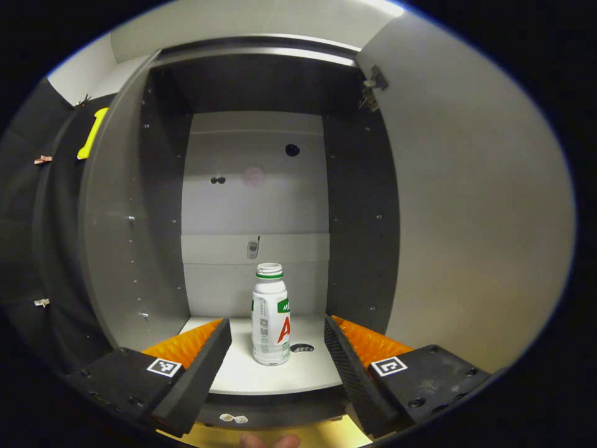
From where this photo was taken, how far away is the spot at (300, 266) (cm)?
That's 46.5 cm.
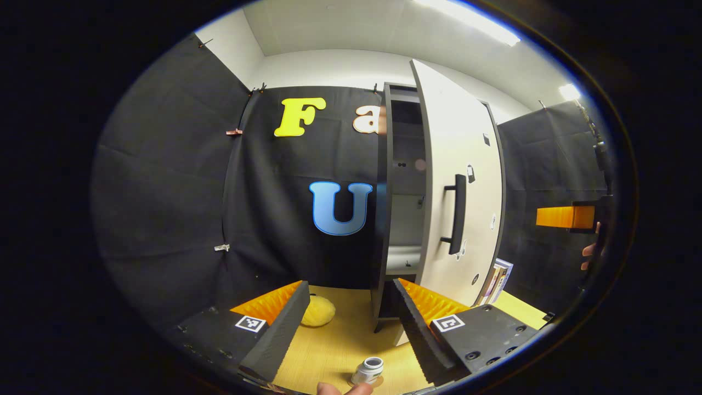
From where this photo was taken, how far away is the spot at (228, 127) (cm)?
That's 73.1 cm.
